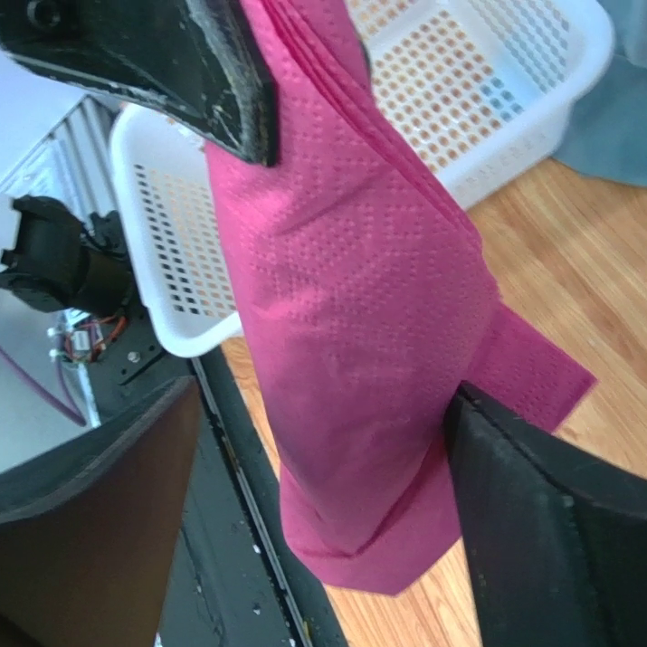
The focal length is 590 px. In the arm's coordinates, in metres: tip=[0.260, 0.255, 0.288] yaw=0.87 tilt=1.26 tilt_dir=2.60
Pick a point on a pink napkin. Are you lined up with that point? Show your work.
Pink napkin: pixel (376, 318)
Spot straight below the gripper: (317, 390)
Offset right in the picture ≈ 0.027 m
Offset up in the picture ≈ 0.007 m
Picture right, in the arm's axes = (cos(yaw), sin(yaw)) = (cos(0.87), sin(0.87)) = (0.645, 0.764)
Picture up, in the arm's axes = (-sin(yaw), cos(yaw)) = (-0.764, 0.645)
Move = offset right × picture right + offset up × picture up = 0.027 × (0.645, 0.764) + 0.007 × (-0.764, 0.645) = (0.012, 0.025) m
Target = tip + move = (0.260, 0.255) + (0.012, 0.025) = (0.272, 0.280) m
Length of the move = √(0.012² + 0.025²) = 0.028 m
Lined up (within 0.02 m)? 0.028 ≥ 0.02, so no
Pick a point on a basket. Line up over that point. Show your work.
Basket: pixel (485, 64)
Spot straight below the gripper: (317, 390)
Offset right in the picture ≈ 0.013 m
Offset up in the picture ≈ 0.317 m
Picture right, in the arm's axes = (cos(yaw), sin(yaw)) = (cos(0.87), sin(0.87)) = (0.645, 0.764)
Picture up, in the arm's axes = (-sin(yaw), cos(yaw)) = (-0.764, 0.645)
Move = offset right × picture right + offset up × picture up = 0.013 × (0.645, 0.764) + 0.317 × (-0.764, 0.645) = (-0.234, 0.214) m
Target = tip + move = (0.260, 0.255) + (-0.234, 0.214) = (0.026, 0.469) m
Length of the move = √((-0.234)² + 0.214²) = 0.317 m
Already lined up (within 0.02 m)? 0.317 ≥ 0.02, so no
